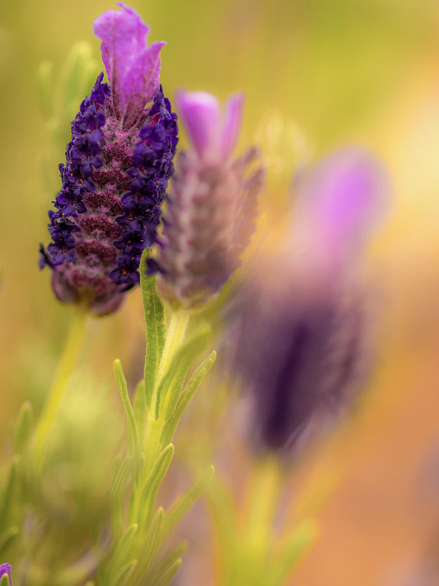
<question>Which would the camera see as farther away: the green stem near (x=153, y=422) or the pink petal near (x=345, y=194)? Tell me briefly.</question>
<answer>The pink petal sits farther back.</answer>
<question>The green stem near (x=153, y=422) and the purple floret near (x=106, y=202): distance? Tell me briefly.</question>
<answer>About 0.024 m apart.</answer>
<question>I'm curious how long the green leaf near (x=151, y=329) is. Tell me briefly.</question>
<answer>About 0.016 m, I think.</answer>
